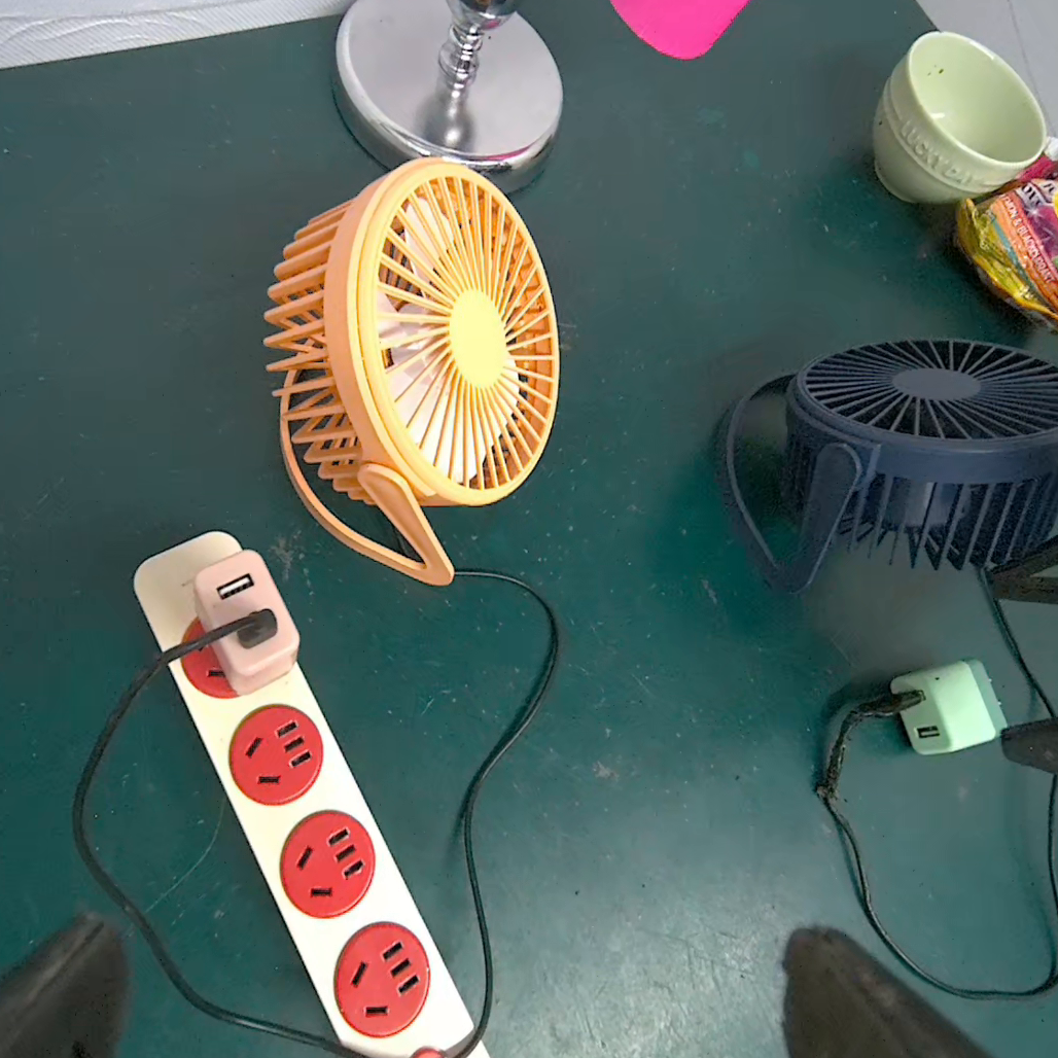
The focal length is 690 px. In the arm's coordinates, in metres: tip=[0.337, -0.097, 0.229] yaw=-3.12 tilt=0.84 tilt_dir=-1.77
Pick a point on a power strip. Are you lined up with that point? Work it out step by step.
Power strip: pixel (305, 814)
Spot straight below the gripper: (341, 884)
Offset right in the image ≈ -0.014 m
Offset up in the image ≈ 0.023 m
Image right, in the arm's axes = (cos(yaw), sin(yaw)) = (cos(-3.12), sin(-3.12)) = (-1.000, -0.022)
Image up, in the arm's axes = (-sin(yaw), cos(yaw)) = (0.022, -1.000)
Move = offset right * image right + offset up * image up = -0.014 * (-1.000, -0.022) + 0.023 * (0.022, -1.000) = (0.015, -0.023) m
Target = tip + move = (0.337, -0.097) + (0.015, -0.023) = (0.352, -0.120) m
Length of the move = sqrt(0.015^2 + (-0.023)^2) = 0.027 m
Lined up (within 0.02 m)? 0.027 >= 0.02, so no
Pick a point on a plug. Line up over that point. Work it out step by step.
Plug: pixel (236, 592)
Spot straight below the gripper: (341, 884)
Offset right in the image ≈ -0.045 m
Offset up in the image ≈ 0.092 m
Image right, in the arm's axes = (cos(yaw), sin(yaw)) = (cos(-3.12), sin(-3.12)) = (-1.000, -0.022)
Image up, in the arm's axes = (-sin(yaw), cos(yaw)) = (0.022, -1.000)
Move = offset right * image right + offset up * image up = -0.045 * (-1.000, -0.022) + 0.092 * (0.022, -1.000) = (0.047, -0.091) m
Target = tip + move = (0.337, -0.097) + (0.047, -0.091) = (0.384, -0.188) m
Length of the move = sqrt(0.047^2 + (-0.091)^2) = 0.102 m
Lined up before moving (within 0.02 m)? 0.102 >= 0.02, so no
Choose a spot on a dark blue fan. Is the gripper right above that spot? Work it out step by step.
Dark blue fan: pixel (936, 432)
Spot straight below the gripper: (341, 884)
Offset right in the image ≈ 0.255 m
Offset up in the image ≈ 0.179 m
Image right, in the arm's axes = (cos(yaw), sin(yaw)) = (cos(-3.12), sin(-3.12)) = (-1.000, -0.022)
Image up, in the arm's axes = (-sin(yaw), cos(yaw)) = (0.022, -1.000)
Move = offset right * image right + offset up * image up = 0.255 * (-1.000, -0.022) + 0.179 * (0.022, -1.000) = (-0.251, -0.185) m
Target = tip + move = (0.337, -0.097) + (-0.251, -0.185) = (0.086, -0.282) m
Length of the move = sqrt((-0.251)^2 + (-0.185)^2) = 0.312 m
Lined up (within 0.02 m)? 0.312 >= 0.02, so no
